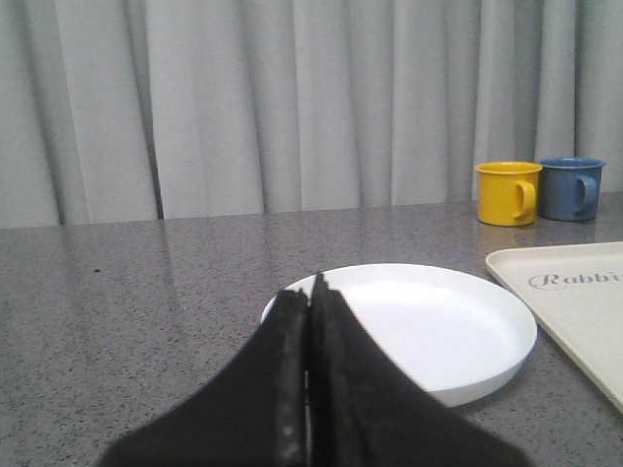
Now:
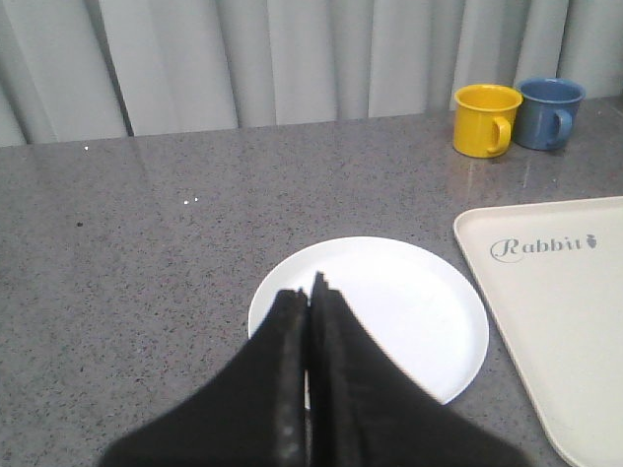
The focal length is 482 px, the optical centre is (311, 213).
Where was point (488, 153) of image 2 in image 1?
[514, 219]
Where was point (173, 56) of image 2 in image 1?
[210, 142]
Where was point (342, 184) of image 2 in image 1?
[366, 244]
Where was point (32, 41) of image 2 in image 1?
[86, 126]
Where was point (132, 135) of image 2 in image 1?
[162, 218]
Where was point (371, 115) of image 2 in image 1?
[394, 204]
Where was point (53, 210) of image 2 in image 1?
[73, 263]
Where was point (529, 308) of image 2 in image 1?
[582, 320]
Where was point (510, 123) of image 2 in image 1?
[533, 186]
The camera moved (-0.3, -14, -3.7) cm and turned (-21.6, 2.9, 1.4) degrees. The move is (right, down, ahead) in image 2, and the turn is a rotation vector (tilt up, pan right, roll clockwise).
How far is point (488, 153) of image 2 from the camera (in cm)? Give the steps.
In image 1: (514, 219)
Lens distortion: small
Corrected for the turn = (514, 219) rotated by (21.6, -2.9, -1.4) degrees = (497, 26)
Parallax in y = 26 − 153 = -127 px
Pixels from centre = 26 − 213 = -187 px
Depth = (focal length × move down − pixels from centre × move ahead) / parallax = (482 × (-14) − (-187) × (-3.7)) / (-127) = (-6748 − 691.9) / (-127) = -7439.9 / (-127) = 58.6 cm
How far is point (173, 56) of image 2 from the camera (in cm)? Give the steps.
In image 1: (210, 142)
Lens distortion: small
Corrected for the turn = (210, 142) rotated by (21.6, -2.9, -1.4) degrees = (163, -64)
Parallax in y = -64 − 56 = -120 px
Pixels from centre = -64 − 213 = -277 px
Depth = (focal length × move down − pixels from centre × move ahead) / parallax = (482 × (-14) − (-277) × (-3.7)) / (-120) = (-6748 − 1024.9) / (-120) = -7772.9 / (-120) = 64.8 cm
